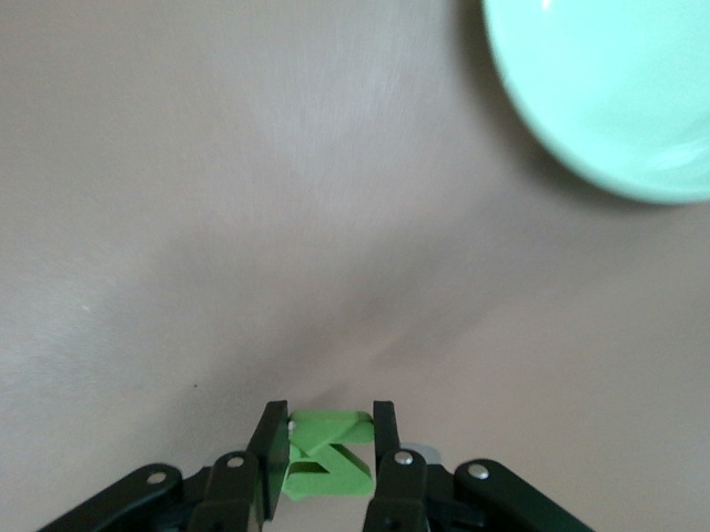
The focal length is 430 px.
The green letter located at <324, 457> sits 15 cm from the camera.
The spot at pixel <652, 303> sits 23 cm from the camera.
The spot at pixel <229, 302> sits 21 cm from the camera.
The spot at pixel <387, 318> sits 22 cm from the camera.
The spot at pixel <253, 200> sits 20 cm from the camera.
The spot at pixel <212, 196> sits 20 cm from the camera.
